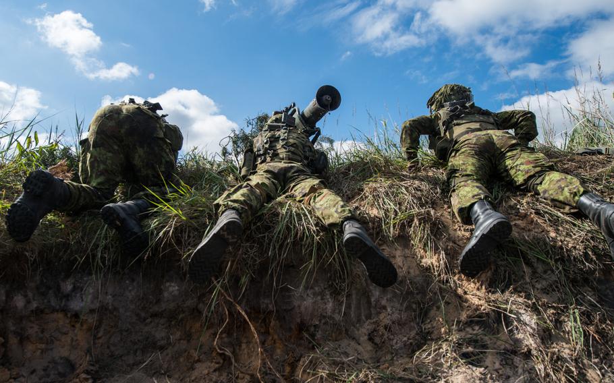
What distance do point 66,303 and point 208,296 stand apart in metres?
0.95

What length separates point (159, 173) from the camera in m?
2.93

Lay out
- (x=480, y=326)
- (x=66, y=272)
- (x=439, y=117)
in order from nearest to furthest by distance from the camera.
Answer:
(x=480, y=326) → (x=66, y=272) → (x=439, y=117)

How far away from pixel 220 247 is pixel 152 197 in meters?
1.07

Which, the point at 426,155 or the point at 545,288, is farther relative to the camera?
the point at 426,155

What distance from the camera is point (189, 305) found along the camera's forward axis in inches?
95.1

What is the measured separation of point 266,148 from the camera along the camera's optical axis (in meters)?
3.26

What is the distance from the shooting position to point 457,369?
1936mm

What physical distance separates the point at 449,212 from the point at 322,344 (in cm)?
134

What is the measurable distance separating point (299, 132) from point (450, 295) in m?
2.01

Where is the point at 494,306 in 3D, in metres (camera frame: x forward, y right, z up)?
(2.14, 1.10, -0.67)

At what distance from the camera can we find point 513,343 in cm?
200

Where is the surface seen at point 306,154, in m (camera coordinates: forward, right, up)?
(3.35, 0.00, 0.34)

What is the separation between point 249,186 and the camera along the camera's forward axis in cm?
259

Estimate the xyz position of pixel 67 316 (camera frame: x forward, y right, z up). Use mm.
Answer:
(2404, -1579, -824)

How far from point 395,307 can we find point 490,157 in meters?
1.53

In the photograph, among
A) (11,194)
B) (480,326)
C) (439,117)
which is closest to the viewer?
(480,326)

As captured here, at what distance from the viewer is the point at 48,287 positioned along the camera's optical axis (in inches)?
96.0

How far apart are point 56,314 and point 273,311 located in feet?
4.71

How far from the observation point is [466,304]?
220cm

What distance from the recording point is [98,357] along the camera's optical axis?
2342 mm

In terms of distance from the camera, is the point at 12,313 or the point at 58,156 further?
the point at 58,156

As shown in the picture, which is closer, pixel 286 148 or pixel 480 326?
pixel 480 326
